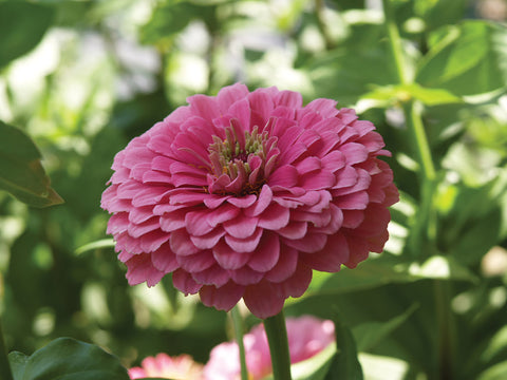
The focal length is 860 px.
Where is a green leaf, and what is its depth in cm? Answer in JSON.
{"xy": [389, 274], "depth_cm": 36.3}
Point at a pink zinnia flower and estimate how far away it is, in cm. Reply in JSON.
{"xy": [249, 196], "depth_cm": 25.8}
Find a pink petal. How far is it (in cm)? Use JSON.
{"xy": [330, 254], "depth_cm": 24.7}
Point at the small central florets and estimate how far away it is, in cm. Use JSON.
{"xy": [241, 160], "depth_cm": 28.0}
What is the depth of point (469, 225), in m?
0.42
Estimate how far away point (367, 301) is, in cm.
46.9
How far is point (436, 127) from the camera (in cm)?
47.2
